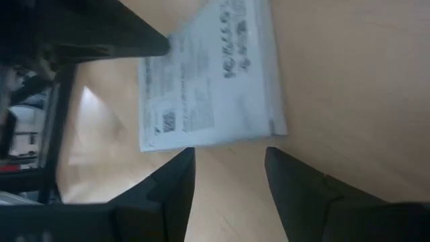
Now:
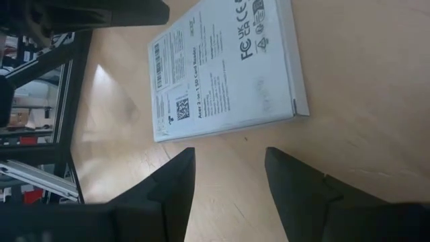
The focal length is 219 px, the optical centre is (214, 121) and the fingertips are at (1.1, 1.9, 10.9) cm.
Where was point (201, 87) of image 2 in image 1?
[187, 102]
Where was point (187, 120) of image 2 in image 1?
[173, 133]
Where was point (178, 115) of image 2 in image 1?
[164, 127]
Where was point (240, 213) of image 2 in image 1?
[228, 223]
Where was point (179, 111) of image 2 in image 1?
[166, 123]
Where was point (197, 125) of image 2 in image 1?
[182, 138]
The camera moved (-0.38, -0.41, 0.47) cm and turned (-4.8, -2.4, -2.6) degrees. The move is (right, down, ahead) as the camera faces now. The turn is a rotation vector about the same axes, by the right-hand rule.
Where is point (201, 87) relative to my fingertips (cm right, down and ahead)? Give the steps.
Same point in image 1: (187, 102)
Lens distortion: small
Without the rotation = (187, 102) rotated by (4.8, 2.4, 2.6) degrees = (197, 82)
Shift in y = 82 - 87 = -5 px, too small to triangulate
Depth by eye ≈ 13.6 cm
Right of the camera = (x - centre x) * depth / focal length = (201 - 214) * 13.6 / 219 = -0.8 cm
Down from the camera = (y - centre y) * depth / focal length = (87 - 121) * 13.6 / 219 = -2.1 cm
From the fingertips = (right, down, depth) - fingertips = (-0.8, -2.1, 13.6) - (1.1, 1.9, 10.9) = (-1.9, -4.0, 2.7) cm
If I closed now, would that point be between the fingertips? no
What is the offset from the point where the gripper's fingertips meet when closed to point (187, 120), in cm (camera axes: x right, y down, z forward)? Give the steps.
Same point in image 1: (173, 133)
Lens distortion: small
Without the rotation = (173, 133) rotated by (4.8, 2.4, 2.6) degrees = (182, 113)
Shift in y = 113 - 120 = -7 px, too small to triangulate
Depth by eye ≈ 14.6 cm
Right of the camera = (x - centre x) * depth / focal length = (187 - 214) * 14.6 / 219 = -1.8 cm
Down from the camera = (y - centre y) * depth / focal length = (120 - 121) * 14.6 / 219 = -0.1 cm
From the fingertips = (right, down, depth) - fingertips = (-1.8, -0.1, 14.6) - (1.1, 1.9, 10.9) = (-2.9, -2.0, 3.7) cm
If I closed now, would that point be between the fingertips? no
